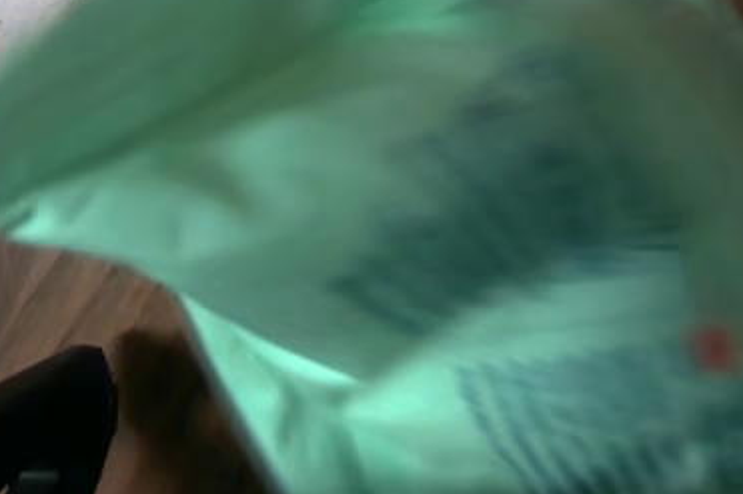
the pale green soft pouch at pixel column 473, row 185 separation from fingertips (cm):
3.7
